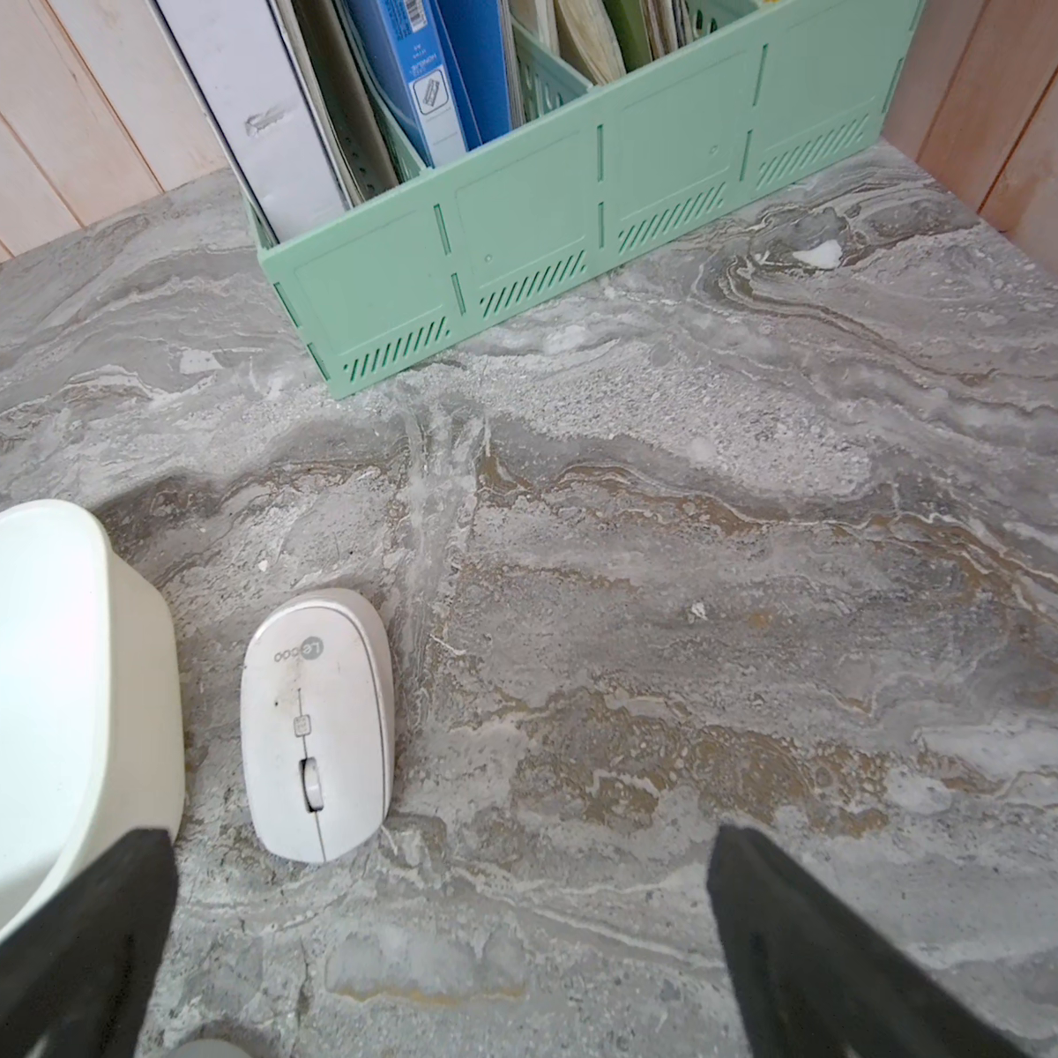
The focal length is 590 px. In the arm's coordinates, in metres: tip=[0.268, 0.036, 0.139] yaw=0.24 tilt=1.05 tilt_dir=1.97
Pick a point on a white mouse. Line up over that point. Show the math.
White mouse: at (318, 663)
Going straight down, the gripper lands at: (553, 894)
Offset right in the image ≈ -0.079 m
Offset up in the image ≈ 0.071 m
Image right, in the arm's axes = (cos(yaw), sin(yaw)) = (cos(0.24), sin(0.24)) = (0.971, 0.238)
Image up, in the arm's axes = (-sin(yaw), cos(yaw)) = (-0.238, 0.971)
Move = offset right · image right + offset up · image up = -0.079 · (0.971, 0.238) + 0.071 · (-0.238, 0.971) = (-0.094, 0.050) m
New position = tip + move = (0.268, 0.036) + (-0.094, 0.050) = (0.174, 0.086) m
Distance to move = √((-0.094)² + 0.050²) = 0.106 m
Already lined up (within 0.02 m)? 0.106 ≥ 0.02, so no
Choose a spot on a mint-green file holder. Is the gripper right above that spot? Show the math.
Mint-green file holder: at (642, 156)
Going straight down, the gripper lands at: (553, 894)
Offset right in the image ≈ 0.076 m
Offset up in the image ≈ 0.282 m
Image right, in the arm's axes = (cos(yaw), sin(yaw)) = (cos(0.24), sin(0.24)) = (0.971, 0.238)
Image up, in the arm's axes = (-sin(yaw), cos(yaw)) = (-0.238, 0.971)
Move = offset right · image right + offset up · image up = 0.076 · (0.971, 0.238) + 0.282 · (-0.238, 0.971) = (0.007, 0.292) m
New position = tip + move = (0.268, 0.036) + (0.007, 0.292) = (0.275, 0.328) m
Distance to move = √(0.007² + 0.292²) = 0.292 m
Lined up (within 0.02 m)? 0.292 ≥ 0.02, so no
